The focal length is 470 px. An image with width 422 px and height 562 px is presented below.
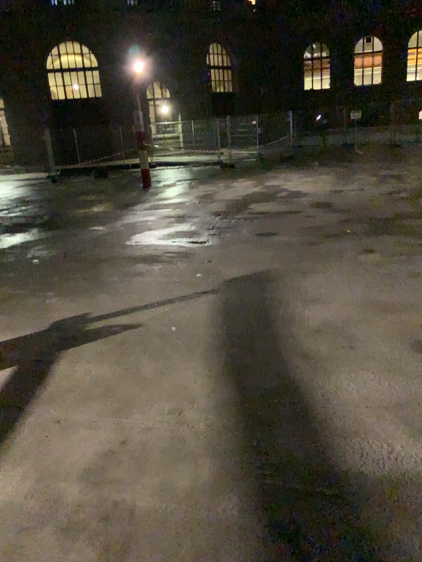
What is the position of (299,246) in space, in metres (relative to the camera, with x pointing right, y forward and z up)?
(0.95, 4.96, 0.31)

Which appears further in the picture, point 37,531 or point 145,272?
point 145,272

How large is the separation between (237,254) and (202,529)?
3421mm

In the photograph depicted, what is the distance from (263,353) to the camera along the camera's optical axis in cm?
263

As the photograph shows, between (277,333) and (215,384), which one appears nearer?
(215,384)

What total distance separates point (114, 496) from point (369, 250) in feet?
11.8

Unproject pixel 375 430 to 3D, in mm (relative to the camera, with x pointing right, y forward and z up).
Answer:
(687, 1932, -645)

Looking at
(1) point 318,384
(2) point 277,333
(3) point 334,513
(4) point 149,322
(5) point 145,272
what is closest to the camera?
(3) point 334,513

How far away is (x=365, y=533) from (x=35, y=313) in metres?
2.78

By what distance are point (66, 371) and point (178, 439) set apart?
37.5 inches

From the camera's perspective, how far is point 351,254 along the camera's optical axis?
4.47 m

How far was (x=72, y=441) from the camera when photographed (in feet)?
6.68

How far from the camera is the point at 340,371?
2.37 metres

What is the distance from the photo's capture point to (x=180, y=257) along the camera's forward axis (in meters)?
4.89

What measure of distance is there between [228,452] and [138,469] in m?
0.36

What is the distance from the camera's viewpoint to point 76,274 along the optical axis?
14.7 feet

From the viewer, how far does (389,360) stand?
243 cm

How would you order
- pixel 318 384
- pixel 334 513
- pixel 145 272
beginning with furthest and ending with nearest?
pixel 145 272, pixel 318 384, pixel 334 513

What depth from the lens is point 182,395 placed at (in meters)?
2.31

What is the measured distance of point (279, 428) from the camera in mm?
2004

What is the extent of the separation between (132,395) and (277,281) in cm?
183

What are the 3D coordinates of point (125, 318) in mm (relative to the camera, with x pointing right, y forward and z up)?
(-598, 3287, -307)

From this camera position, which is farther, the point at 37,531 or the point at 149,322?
the point at 149,322
